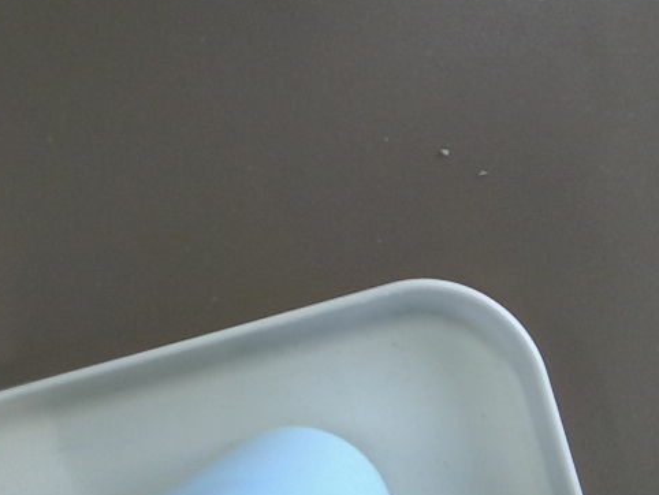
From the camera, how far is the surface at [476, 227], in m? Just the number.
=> 0.189
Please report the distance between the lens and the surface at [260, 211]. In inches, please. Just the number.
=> 7.8
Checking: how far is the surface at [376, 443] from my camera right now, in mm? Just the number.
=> 190
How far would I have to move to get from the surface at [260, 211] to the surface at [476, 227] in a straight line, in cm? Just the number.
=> 6.7
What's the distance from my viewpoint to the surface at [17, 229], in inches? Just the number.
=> 8.3
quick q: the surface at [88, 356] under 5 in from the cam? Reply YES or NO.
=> NO.
